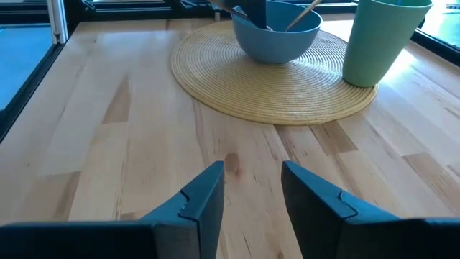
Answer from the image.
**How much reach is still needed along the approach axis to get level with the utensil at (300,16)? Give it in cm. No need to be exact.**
35 centimetres

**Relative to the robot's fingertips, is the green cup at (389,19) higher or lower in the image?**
Higher

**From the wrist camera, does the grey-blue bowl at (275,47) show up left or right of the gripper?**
Right

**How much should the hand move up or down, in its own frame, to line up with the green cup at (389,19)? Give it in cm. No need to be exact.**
Up 8 centimetres

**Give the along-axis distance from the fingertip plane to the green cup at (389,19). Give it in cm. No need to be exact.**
22 centimetres

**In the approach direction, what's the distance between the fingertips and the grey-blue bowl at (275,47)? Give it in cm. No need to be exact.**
28 centimetres

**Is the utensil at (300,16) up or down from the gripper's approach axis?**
Up

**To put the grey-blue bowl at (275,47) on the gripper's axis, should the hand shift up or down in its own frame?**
Up

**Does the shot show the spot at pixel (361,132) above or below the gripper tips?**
Above

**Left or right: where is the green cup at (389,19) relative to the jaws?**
Right

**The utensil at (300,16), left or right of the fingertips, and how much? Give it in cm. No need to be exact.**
Right 10 centimetres

